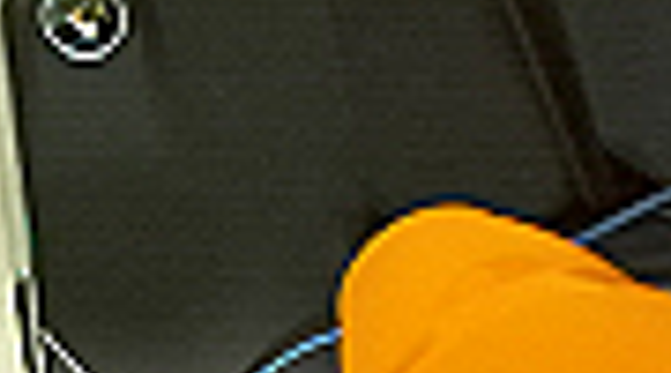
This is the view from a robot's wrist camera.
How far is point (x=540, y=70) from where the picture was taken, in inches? The depth of point (x=540, y=70) is 22.5 inches.
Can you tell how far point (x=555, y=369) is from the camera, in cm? The camera sees point (x=555, y=369) at a depth of 12.9 centimeters.
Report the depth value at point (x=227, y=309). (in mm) Point (x=227, y=309) sits 402 millimeters from the camera.
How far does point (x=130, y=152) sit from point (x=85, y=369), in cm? The distance separating point (x=85, y=369) and point (x=130, y=152) is roughly 13.3 centimeters.
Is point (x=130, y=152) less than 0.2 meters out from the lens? no
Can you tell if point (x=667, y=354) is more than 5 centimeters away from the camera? yes
